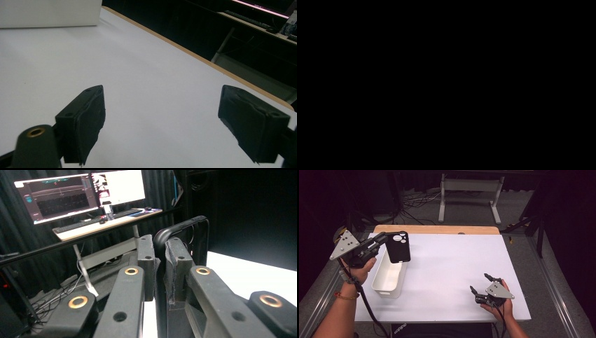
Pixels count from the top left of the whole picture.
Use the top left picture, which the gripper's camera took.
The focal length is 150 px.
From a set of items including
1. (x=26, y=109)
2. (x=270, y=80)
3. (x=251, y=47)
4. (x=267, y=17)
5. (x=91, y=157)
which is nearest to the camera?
(x=91, y=157)

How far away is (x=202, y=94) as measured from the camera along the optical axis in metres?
0.303

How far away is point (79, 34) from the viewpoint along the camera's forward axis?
35.4cm

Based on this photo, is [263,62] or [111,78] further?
[263,62]

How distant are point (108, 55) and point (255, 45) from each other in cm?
174.0

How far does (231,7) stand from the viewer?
1.465 metres

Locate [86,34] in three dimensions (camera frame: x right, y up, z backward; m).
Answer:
(-0.150, 0.122, -0.369)

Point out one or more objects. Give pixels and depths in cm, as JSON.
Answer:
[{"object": "bin", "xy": [48, 13], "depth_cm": 31.5}]

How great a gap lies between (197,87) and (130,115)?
17.1 centimetres

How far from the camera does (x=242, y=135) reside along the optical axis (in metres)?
0.078

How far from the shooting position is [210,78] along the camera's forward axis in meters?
0.371

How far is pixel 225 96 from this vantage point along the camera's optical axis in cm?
8.9

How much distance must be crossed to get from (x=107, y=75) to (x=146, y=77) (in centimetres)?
7.3

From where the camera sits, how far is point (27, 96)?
0.606 feet

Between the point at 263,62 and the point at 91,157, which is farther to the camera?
the point at 263,62

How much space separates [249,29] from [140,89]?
101.9 centimetres

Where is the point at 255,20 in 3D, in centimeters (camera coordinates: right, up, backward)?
(98.1, 57.6, -137.4)

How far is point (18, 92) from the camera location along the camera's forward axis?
0.186 m
